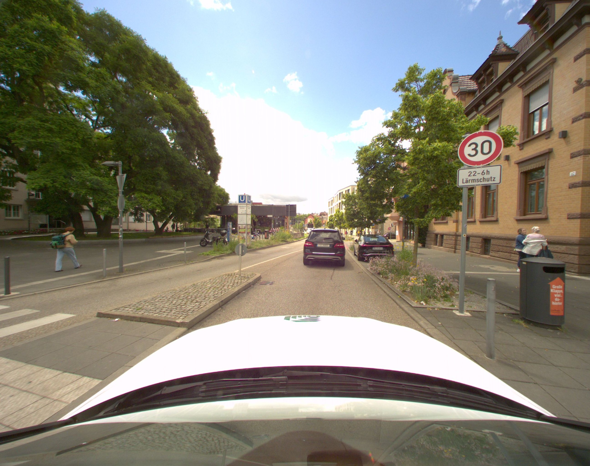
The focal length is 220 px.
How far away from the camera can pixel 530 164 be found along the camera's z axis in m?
9.59

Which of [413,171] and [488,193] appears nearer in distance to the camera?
[413,171]

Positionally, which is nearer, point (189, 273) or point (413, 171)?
point (413, 171)

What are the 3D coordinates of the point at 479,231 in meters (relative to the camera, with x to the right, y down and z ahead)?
(10.75, -0.02, 13.19)

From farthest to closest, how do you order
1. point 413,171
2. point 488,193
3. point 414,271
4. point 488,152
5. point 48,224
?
1. point 48,224
2. point 488,193
3. point 414,271
4. point 413,171
5. point 488,152

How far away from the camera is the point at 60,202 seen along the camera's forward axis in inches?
658

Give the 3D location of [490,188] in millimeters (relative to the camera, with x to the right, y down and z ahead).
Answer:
(10972, -2432, 12684)

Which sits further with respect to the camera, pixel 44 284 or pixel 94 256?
pixel 94 256

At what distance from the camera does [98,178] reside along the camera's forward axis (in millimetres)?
12247

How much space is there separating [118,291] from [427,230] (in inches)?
909

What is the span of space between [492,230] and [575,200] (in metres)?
4.41

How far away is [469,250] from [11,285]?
2015cm

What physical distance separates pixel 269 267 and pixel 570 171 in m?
11.7

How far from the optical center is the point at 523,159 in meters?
9.88

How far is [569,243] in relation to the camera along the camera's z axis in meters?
7.85

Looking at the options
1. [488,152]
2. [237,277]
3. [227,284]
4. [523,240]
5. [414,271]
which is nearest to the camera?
[488,152]

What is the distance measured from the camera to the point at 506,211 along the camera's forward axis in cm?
1101

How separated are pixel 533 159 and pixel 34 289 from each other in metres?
18.0

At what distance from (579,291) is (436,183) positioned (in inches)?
161

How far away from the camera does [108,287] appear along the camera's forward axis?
20.4 ft

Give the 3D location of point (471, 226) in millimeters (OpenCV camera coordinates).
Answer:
(10914, -291, 14020)

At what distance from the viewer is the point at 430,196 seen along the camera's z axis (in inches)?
228

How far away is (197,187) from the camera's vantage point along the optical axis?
18570 millimetres
